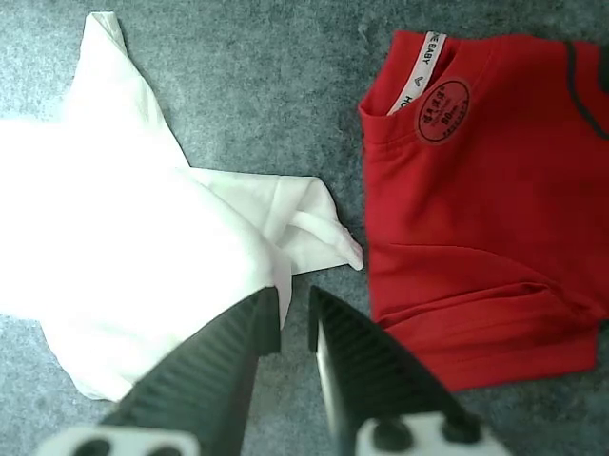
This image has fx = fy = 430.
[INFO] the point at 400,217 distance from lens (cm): 23.7
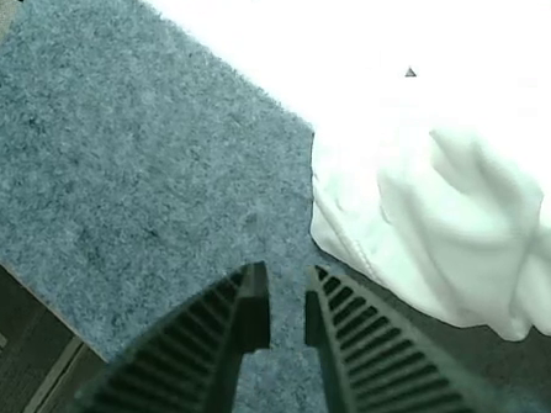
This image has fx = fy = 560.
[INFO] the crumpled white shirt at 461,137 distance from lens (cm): 20.7
